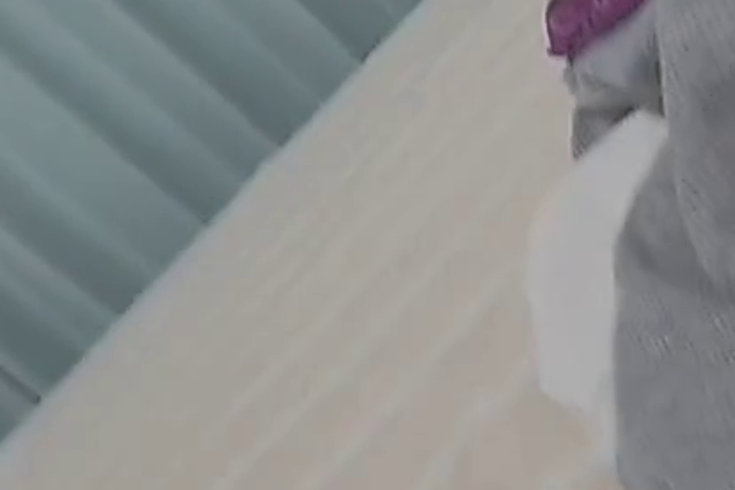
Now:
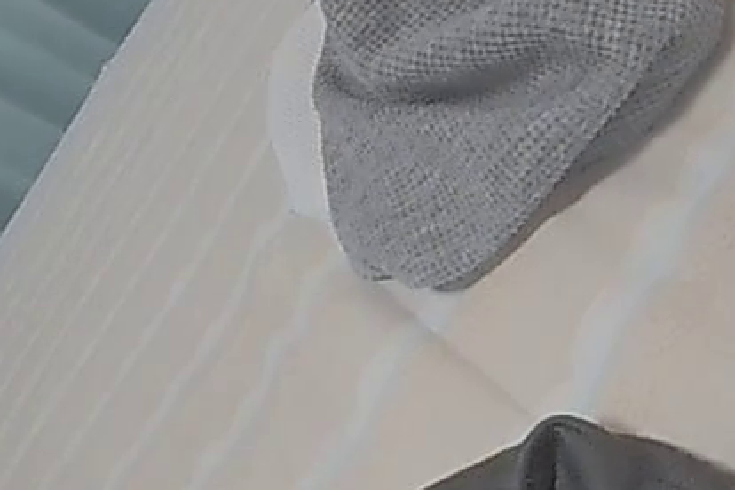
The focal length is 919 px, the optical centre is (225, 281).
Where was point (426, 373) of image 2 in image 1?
out of view
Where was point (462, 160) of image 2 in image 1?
out of view
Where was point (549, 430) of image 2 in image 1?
out of view
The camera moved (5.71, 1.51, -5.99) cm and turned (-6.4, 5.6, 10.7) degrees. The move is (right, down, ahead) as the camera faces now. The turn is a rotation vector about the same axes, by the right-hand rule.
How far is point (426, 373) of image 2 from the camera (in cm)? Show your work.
Match in image 1: out of view, so can't triangulate
Depth ≈ 29.3 cm
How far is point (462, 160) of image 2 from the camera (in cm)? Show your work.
Match in image 1: out of view, so can't triangulate
Depth ≈ 27.6 cm
